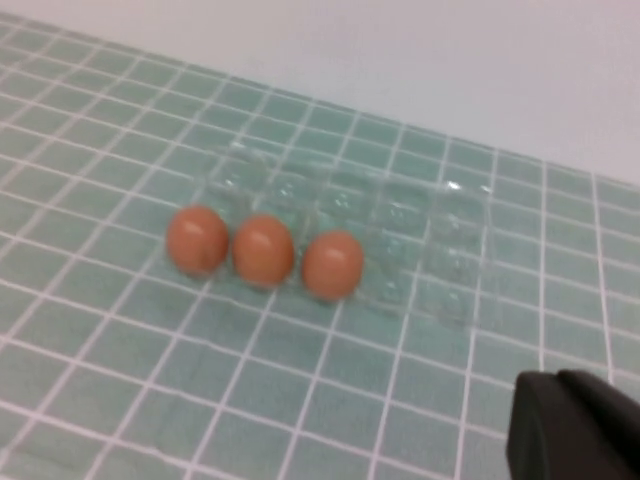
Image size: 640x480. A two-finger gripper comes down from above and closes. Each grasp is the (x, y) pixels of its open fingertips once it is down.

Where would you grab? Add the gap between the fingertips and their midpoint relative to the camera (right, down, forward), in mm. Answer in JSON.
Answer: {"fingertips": [[154, 277], [238, 228]], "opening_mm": 72, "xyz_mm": [-81, -1, 412]}

